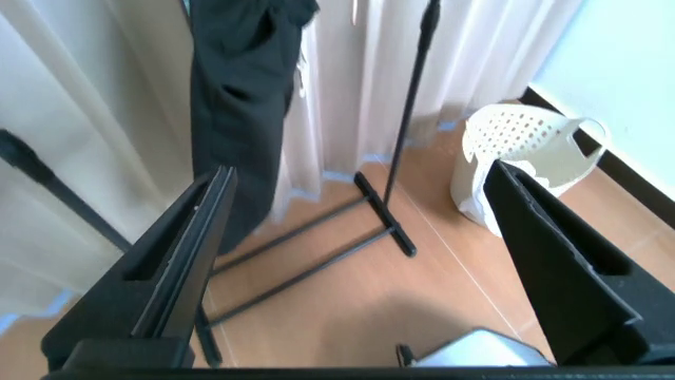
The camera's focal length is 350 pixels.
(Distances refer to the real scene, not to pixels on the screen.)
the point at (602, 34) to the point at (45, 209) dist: 192.8 cm
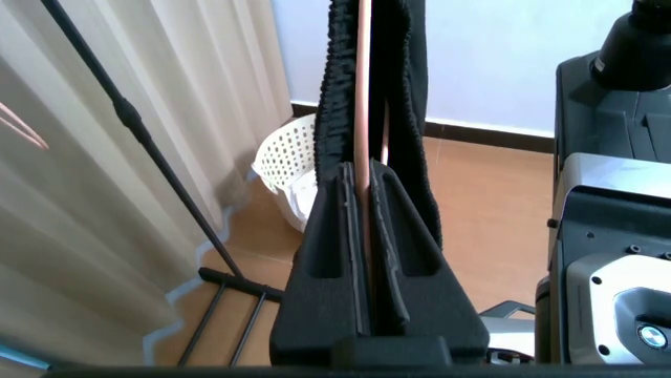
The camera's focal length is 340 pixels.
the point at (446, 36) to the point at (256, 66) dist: 77.8 cm
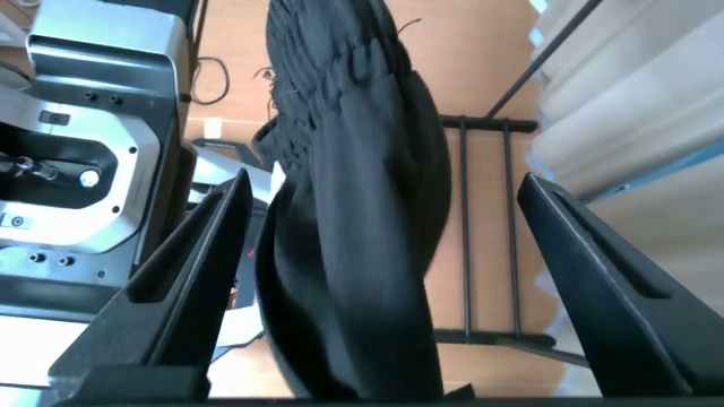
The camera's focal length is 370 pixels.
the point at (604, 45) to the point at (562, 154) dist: 33.7 cm
